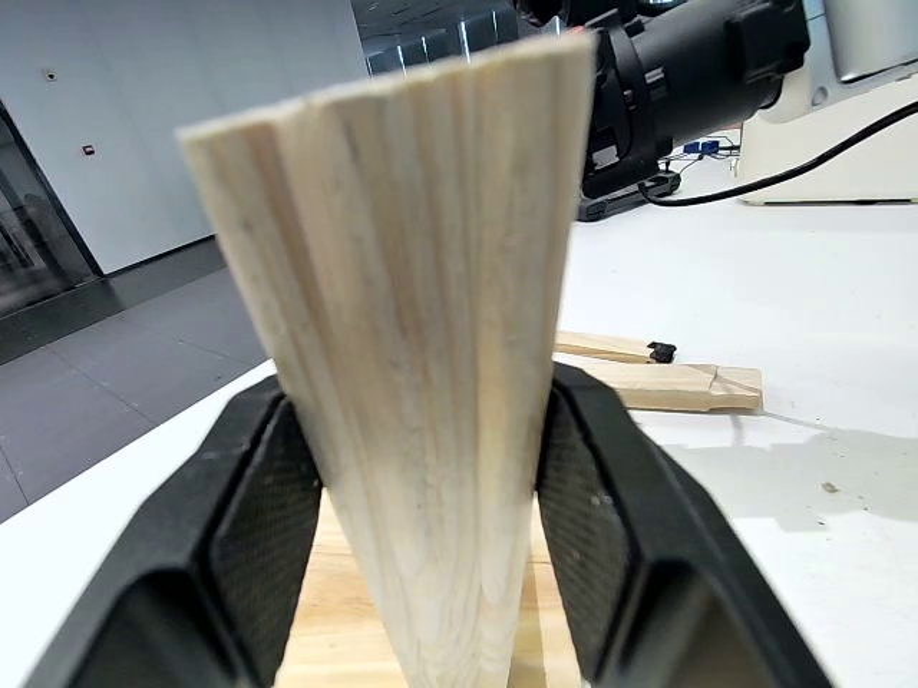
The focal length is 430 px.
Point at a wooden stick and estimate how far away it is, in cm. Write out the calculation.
Position in the image: (657, 387)
Edge pixels: (656, 409), (659, 366)
Size in pixels = sqrt((659 - 656)^2 + (409 - 366)^2) = 43 px
True size ≈ 2.9 cm
Distance from the camera = focal length * true size / size in pixels = 430 * 2.9 / 43 = 29.0 cm
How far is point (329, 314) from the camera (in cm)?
6.1
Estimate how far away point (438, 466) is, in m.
0.07
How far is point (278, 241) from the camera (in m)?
0.06
